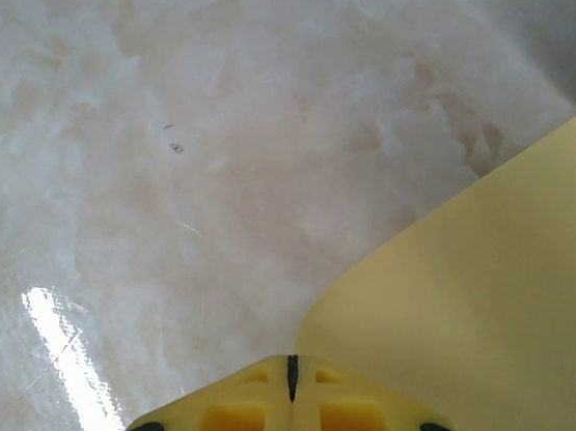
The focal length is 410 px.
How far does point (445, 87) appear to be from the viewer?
0.16 m

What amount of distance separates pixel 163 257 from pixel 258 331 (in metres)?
0.04

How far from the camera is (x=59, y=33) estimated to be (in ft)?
0.56

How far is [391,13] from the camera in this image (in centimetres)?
17.4

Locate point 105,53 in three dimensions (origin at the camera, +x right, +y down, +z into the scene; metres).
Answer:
(-0.075, -0.067, 0.169)

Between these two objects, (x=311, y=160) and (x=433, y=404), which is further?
(x=311, y=160)

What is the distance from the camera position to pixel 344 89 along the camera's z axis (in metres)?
0.16

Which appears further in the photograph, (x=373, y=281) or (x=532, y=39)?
(x=532, y=39)

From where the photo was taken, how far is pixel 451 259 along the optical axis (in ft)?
0.45

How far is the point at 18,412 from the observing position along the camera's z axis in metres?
0.13

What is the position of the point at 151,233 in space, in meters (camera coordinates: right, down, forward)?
(-0.049, 0.007, 0.146)

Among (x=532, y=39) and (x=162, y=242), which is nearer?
(x=162, y=242)

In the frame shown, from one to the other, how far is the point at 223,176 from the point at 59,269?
2.59 inches

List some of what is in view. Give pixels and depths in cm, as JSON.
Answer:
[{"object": "sheet", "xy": [500, 314], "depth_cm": 13.2}]

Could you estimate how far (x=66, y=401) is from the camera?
5.07 inches

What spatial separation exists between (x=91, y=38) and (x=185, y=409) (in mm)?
161

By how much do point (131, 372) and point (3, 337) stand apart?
4.5cm

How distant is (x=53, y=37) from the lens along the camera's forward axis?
17.1cm
